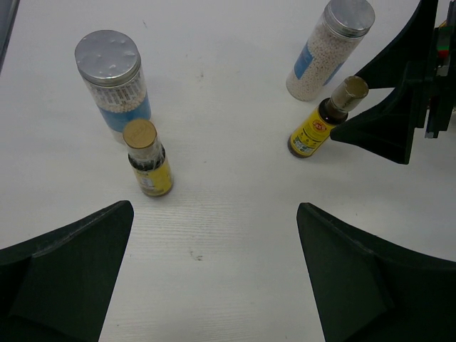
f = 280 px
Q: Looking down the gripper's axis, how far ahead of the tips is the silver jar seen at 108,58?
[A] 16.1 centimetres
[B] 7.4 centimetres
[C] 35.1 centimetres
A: [A] 16.1 centimetres
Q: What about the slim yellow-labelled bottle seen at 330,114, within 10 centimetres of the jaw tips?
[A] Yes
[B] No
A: [B] No
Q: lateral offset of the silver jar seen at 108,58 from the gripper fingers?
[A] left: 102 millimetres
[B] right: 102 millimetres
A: [A] left: 102 millimetres
